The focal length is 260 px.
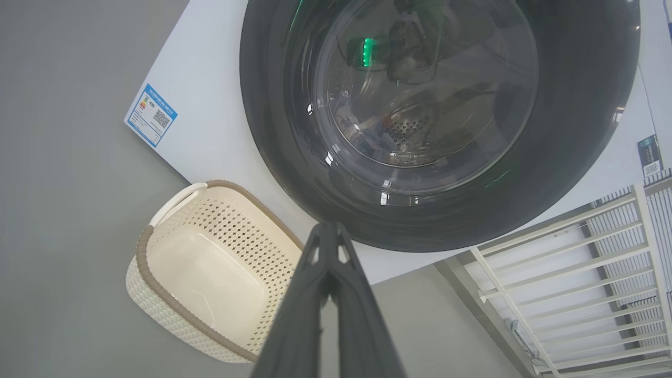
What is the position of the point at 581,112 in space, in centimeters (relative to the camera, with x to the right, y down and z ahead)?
(28.5, -8.1, 28.2)

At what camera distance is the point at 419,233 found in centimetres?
40.3

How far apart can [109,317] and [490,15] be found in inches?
24.07

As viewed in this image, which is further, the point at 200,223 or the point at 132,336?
the point at 200,223

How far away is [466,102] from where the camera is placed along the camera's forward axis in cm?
33.6

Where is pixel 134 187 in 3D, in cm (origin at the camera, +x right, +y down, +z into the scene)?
(-35.3, 0.7, 45.1)

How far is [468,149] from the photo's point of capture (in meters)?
0.367

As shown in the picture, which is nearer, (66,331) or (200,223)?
(66,331)

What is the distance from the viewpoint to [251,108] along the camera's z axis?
1.158 ft

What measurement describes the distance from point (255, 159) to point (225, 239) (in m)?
0.185

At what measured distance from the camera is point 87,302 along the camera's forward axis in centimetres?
32.8

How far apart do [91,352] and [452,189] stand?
1.731ft

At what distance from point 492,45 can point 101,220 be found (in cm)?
59.5

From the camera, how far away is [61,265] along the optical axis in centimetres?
32.4

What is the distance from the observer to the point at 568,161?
307 millimetres

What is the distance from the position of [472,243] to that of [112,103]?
66.4 centimetres

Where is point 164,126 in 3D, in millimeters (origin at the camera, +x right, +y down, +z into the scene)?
(-291, -98, 441)

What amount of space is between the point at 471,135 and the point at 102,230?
1.849ft

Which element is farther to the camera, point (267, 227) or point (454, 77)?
point (267, 227)

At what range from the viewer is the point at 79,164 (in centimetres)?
39.7

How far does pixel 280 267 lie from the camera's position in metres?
0.511
